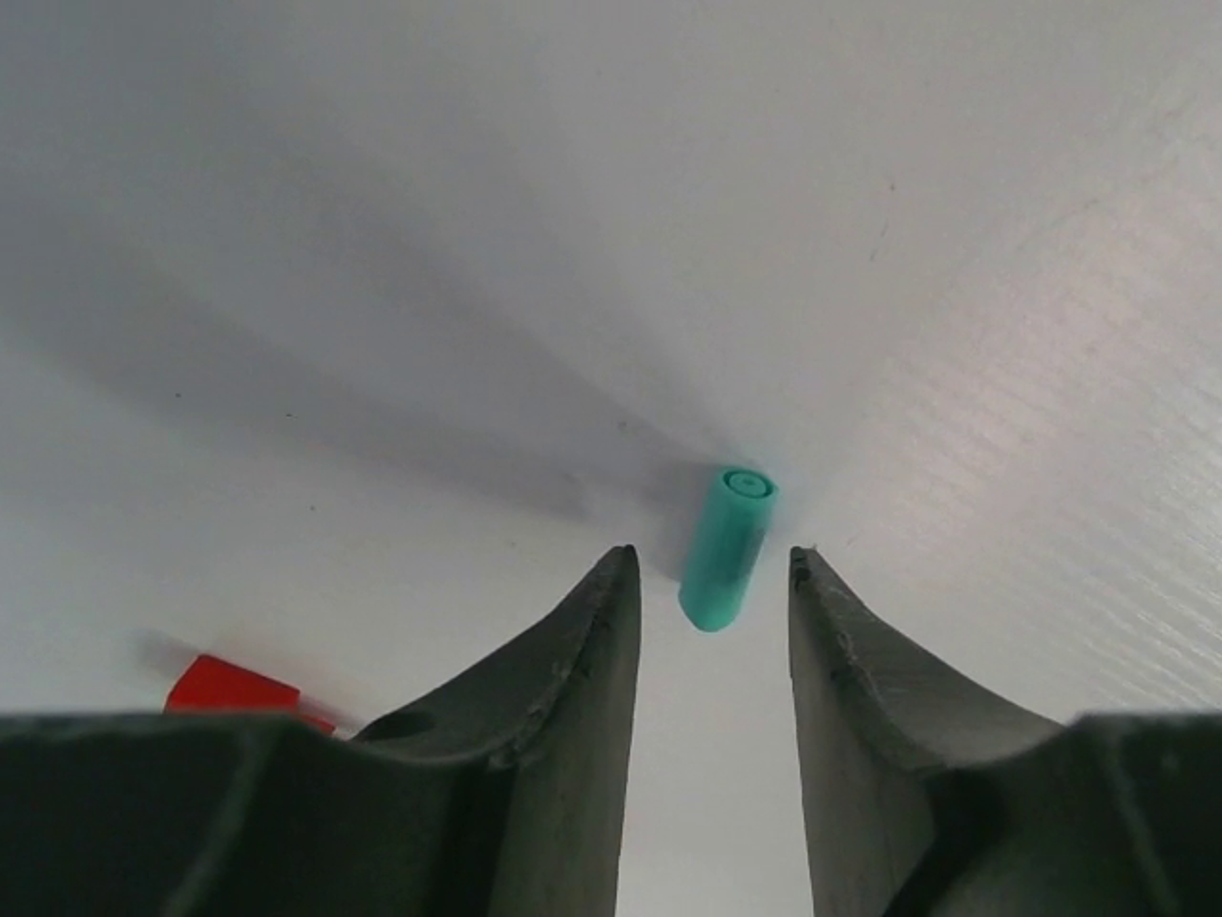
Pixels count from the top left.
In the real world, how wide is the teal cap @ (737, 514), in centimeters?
Around 1.2 centimeters, I'd say.
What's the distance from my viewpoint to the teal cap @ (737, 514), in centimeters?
About 14.9 centimeters.
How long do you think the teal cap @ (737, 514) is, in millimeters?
32 millimeters end to end.
